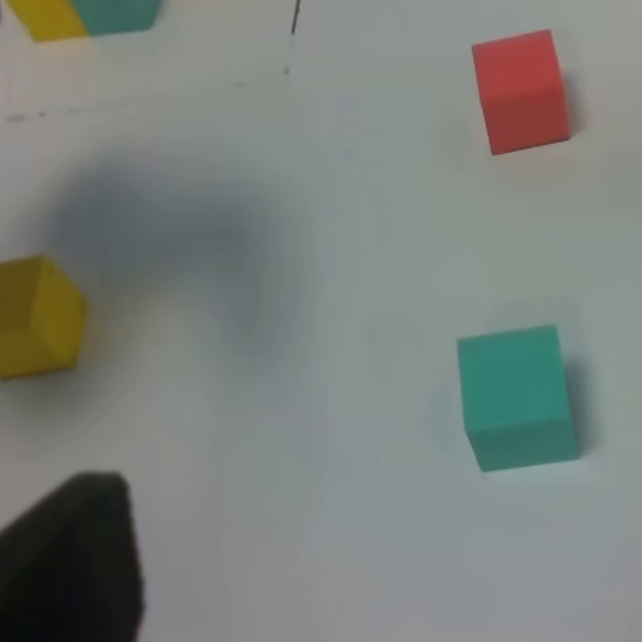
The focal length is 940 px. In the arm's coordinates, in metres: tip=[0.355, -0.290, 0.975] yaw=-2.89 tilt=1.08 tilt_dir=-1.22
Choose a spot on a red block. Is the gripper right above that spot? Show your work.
Red block: at (519, 88)
Spot straight below the gripper: below the image
Offset right in the image ≈ 0.008 m
Offset up in the image ≈ 0.296 m
Image right, in the arm's axes = (cos(yaw), sin(yaw)) = (cos(-2.89), sin(-2.89)) = (-0.969, -0.249)
Image up, in the arm's axes = (-sin(yaw), cos(yaw)) = (0.249, -0.969)
Move = offset right × image right + offset up × image up = 0.008 × (-0.969, -0.249) + 0.296 × (0.249, -0.969) = (0.066, -0.289) m
New position = tip + move = (0.355, -0.290) + (0.066, -0.289) = (0.421, -0.579) m
Distance to move = √(0.066² + (-0.289)²) = 0.296 m
Lined up (within 0.02 m)? 0.296 ≥ 0.02, so no
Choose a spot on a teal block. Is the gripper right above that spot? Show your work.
Teal block: at (516, 395)
Spot straight below the gripper: below the image
Offset right in the image ≈ -0.003 m
Offset up in the image ≈ 0.131 m
Image right, in the arm's axes = (cos(yaw), sin(yaw)) = (cos(-2.89), sin(-2.89)) = (-0.969, -0.249)
Image up, in the arm's axes = (-sin(yaw), cos(yaw)) = (0.249, -0.969)
Move = offset right × image right + offset up × image up = -0.003 × (-0.969, -0.249) + 0.131 × (0.249, -0.969) = (0.036, -0.126) m
New position = tip + move = (0.355, -0.290) + (0.036, -0.126) = (0.391, -0.416) m
Distance to move = √(0.036² + (-0.126)²) = 0.131 m
Lined up (within 0.02 m)? 0.131 ≥ 0.02, so no
